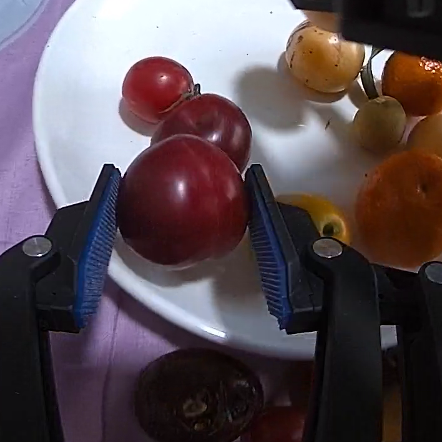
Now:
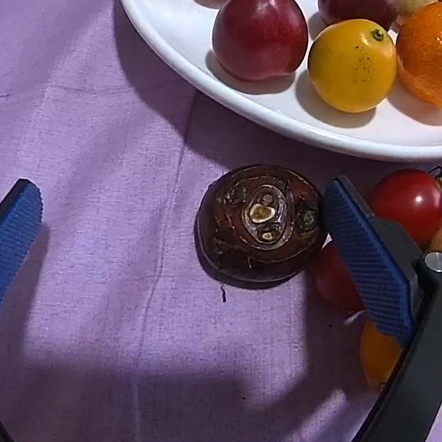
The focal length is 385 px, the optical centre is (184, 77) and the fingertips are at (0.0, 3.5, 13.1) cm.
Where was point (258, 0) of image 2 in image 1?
[186, 166]
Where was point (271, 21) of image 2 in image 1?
[202, 194]
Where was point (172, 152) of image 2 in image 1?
[105, 317]
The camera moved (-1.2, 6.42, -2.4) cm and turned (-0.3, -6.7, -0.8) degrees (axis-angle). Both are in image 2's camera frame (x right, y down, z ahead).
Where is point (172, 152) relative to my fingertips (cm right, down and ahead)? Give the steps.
Same point in image 1: (105, 317)
Lens distortion: too large to triangulate
Depth by eye ~ 15.5 cm
Right of the camera = (x - centre x) * depth / focal length = (172 - 184) * 15.5 / 385 = -0.5 cm
Down from the camera = (y - centre y) * depth / focal length = (152 - 77) * 15.5 / 385 = 3.0 cm
Offset = (right, down, depth) - fingertips = (-0.5, 3.0, 15.5) - (0.0, 3.5, 13.1) = (-0.5, -0.5, 2.4) cm
Between the fingers? no
